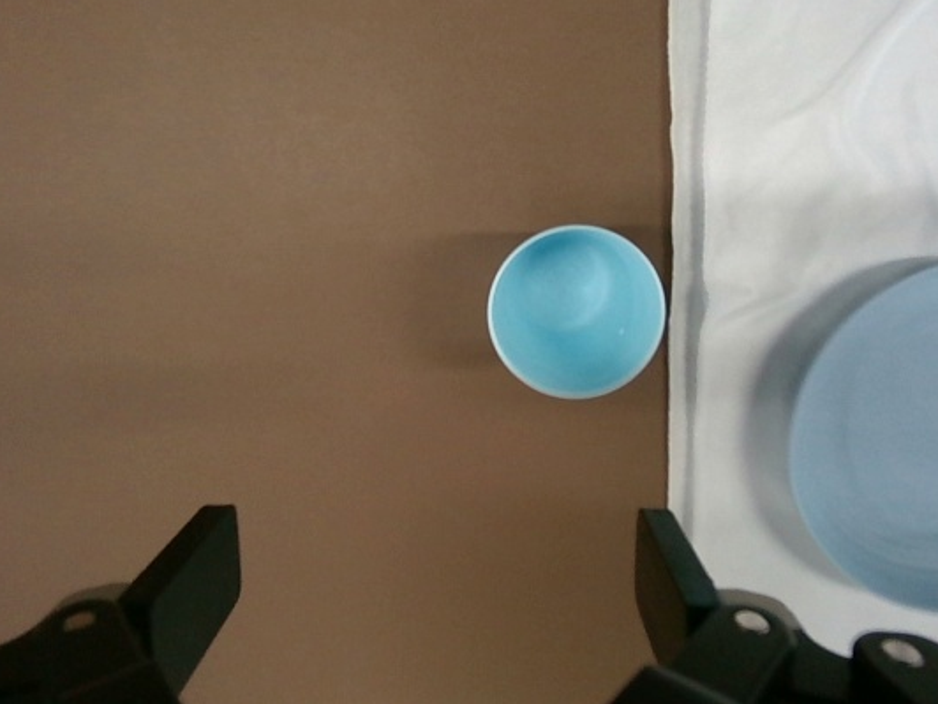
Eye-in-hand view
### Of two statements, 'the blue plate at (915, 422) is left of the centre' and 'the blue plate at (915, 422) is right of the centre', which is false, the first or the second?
the first

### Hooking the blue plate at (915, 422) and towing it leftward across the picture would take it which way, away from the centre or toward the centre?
toward the centre

